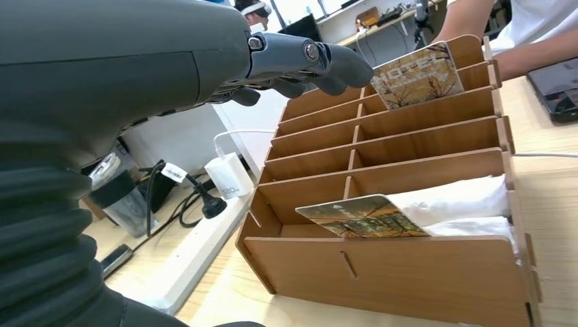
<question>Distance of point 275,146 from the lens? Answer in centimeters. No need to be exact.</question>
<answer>29 cm.</answer>
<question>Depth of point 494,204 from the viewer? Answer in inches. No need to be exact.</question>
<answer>6 in.</answer>
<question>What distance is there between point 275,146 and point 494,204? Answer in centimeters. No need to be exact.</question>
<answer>19 cm.</answer>
